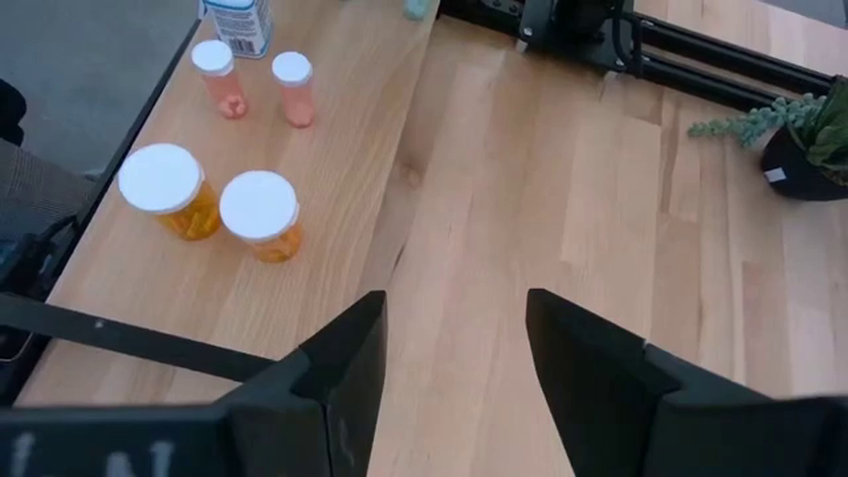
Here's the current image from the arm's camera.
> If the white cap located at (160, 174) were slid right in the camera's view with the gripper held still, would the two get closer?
yes
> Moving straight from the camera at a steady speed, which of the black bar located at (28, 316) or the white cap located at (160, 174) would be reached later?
the white cap
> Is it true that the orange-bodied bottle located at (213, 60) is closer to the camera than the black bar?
no
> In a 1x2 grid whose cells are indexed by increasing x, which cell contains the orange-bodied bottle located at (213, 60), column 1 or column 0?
column 0
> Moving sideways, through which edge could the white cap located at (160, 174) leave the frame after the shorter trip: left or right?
left
